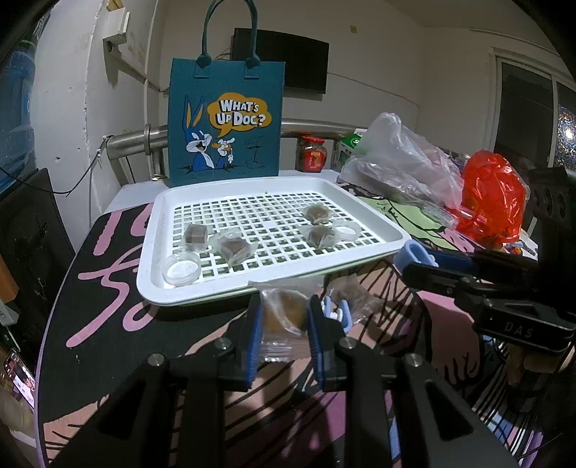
Checking the spot at pixel (142, 342) against the spot at pixel (442, 107), the one with less depth is the spot at pixel (142, 342).
The spot at pixel (301, 110) sits 1589 mm from the camera.
The camera depth at the spot at pixel (400, 212) is 422 mm.
The spot at pixel (344, 80) and the spot at pixel (225, 131) differ in depth, and the closer of them is the spot at pixel (225, 131).
